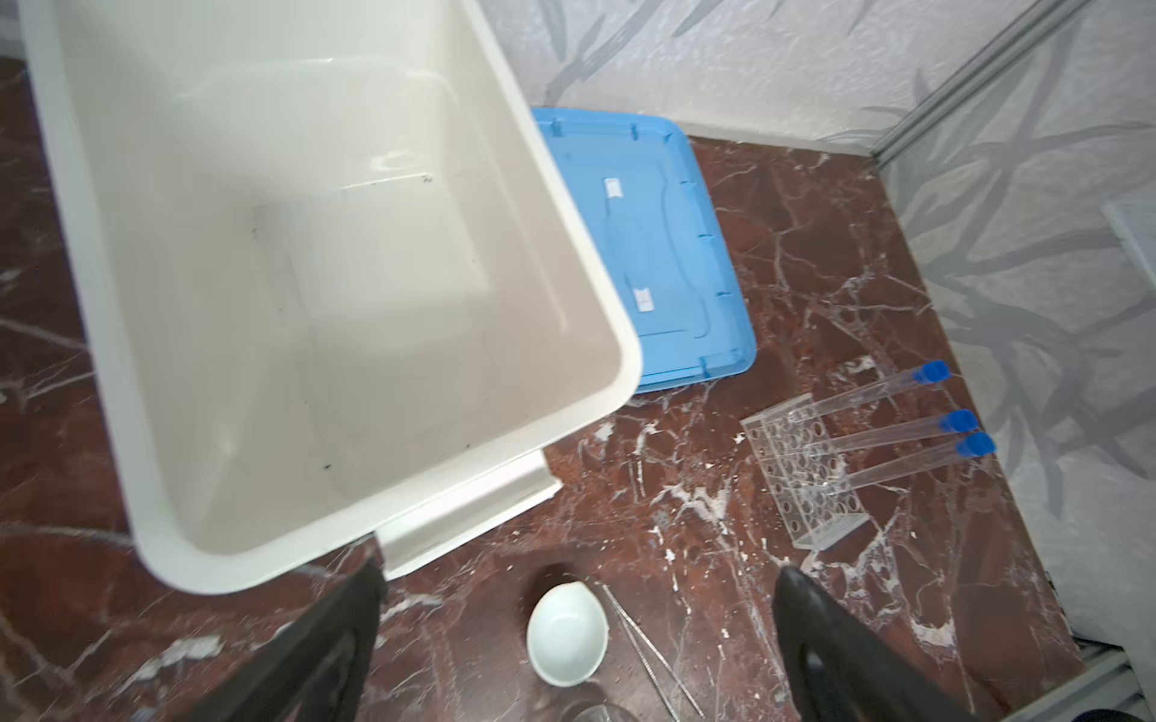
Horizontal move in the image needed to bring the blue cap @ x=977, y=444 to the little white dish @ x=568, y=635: left.
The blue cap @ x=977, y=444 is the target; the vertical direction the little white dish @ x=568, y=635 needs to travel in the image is up.
